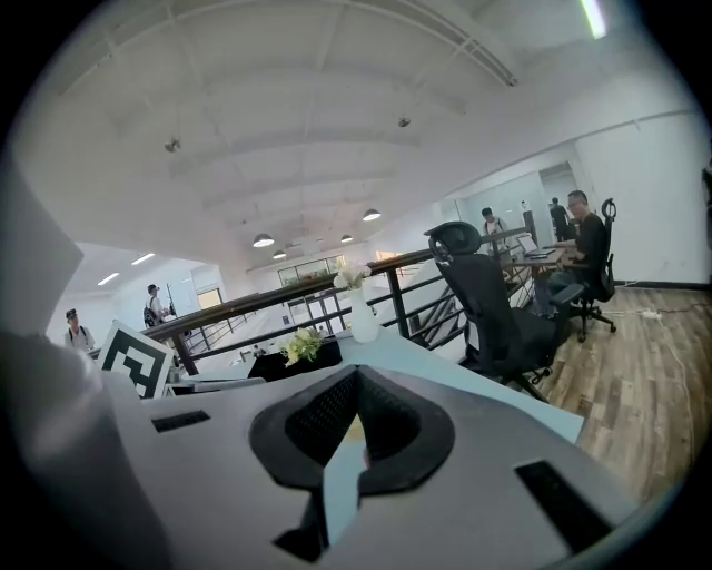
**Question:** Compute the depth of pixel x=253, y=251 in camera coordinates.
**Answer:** 547.0 centimeters.

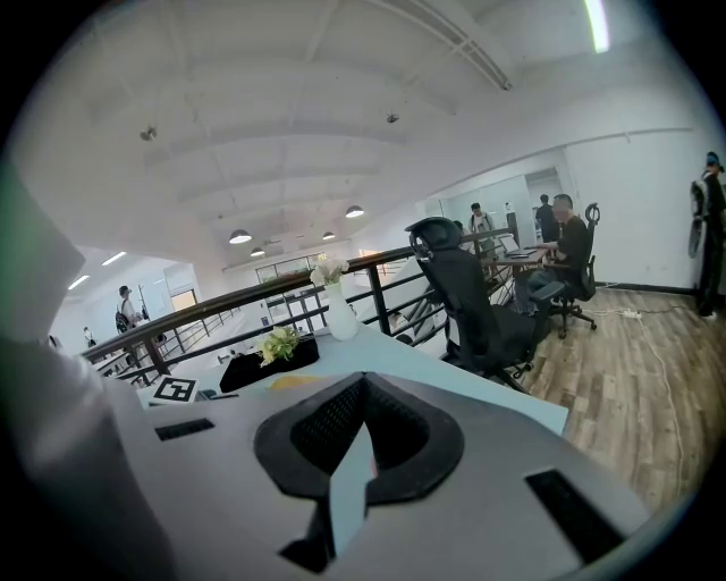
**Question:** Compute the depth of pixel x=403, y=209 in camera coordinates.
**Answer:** 466.5 centimeters.

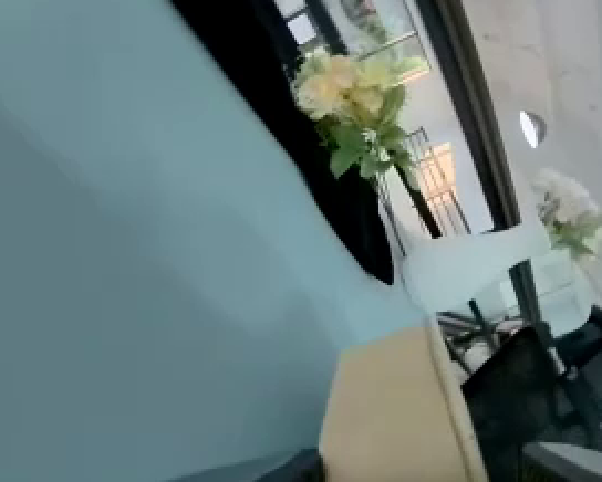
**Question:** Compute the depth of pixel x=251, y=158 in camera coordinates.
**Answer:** 22.5 centimeters.

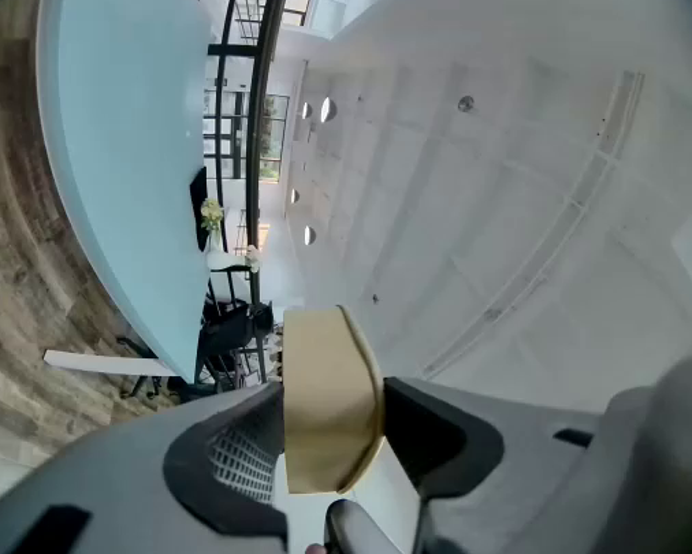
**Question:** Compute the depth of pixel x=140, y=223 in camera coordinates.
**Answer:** 36.2 centimeters.

